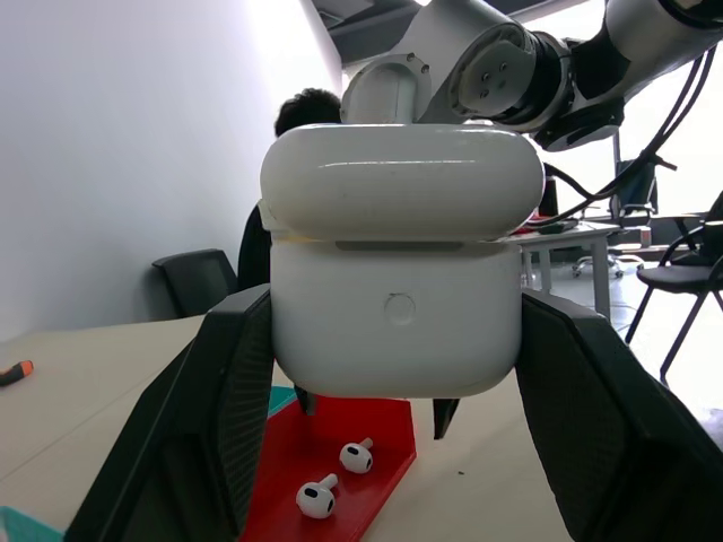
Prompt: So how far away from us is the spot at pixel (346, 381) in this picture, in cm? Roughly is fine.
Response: roughly 9 centimetres

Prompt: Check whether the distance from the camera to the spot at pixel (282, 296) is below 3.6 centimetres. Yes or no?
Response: no

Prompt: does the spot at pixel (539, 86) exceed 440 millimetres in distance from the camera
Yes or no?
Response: no

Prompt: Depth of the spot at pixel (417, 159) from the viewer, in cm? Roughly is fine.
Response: roughly 8 centimetres

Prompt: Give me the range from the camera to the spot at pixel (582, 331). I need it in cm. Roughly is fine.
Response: roughly 7 centimetres

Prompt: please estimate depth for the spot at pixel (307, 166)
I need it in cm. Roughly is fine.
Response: roughly 8 centimetres

